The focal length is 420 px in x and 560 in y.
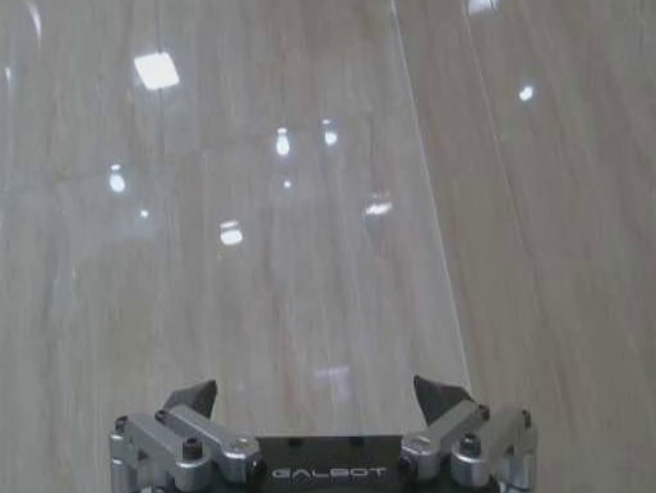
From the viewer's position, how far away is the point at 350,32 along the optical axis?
833mm

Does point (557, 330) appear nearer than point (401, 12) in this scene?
Yes

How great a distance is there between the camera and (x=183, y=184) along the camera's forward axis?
75.5cm

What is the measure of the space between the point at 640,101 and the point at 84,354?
0.774m

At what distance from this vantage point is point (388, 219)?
0.739m

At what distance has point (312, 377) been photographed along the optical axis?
67.1 cm

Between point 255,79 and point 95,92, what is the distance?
0.324m

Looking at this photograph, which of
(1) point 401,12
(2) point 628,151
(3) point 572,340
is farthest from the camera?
(1) point 401,12

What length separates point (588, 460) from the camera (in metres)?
0.422

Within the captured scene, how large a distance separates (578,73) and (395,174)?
1.295 feet

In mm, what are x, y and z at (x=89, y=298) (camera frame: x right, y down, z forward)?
(-425, 69, 703)

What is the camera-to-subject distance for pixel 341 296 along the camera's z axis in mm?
705

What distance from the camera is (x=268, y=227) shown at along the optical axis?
735 millimetres

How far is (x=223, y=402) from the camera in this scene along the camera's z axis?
2.130 feet

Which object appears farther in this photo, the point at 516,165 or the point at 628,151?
the point at 516,165

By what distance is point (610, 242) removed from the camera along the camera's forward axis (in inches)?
14.31

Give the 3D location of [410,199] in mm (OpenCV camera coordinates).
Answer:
(143, -62, 747)

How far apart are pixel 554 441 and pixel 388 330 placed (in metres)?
0.271

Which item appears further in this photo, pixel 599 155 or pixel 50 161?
pixel 50 161

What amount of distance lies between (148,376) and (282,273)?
0.261 m

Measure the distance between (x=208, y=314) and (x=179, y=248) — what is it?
109 millimetres

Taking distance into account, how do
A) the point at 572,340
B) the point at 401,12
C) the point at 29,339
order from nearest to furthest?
the point at 572,340 → the point at 29,339 → the point at 401,12

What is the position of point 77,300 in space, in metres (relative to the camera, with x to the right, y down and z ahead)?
(-0.448, 0.072, 0.701)
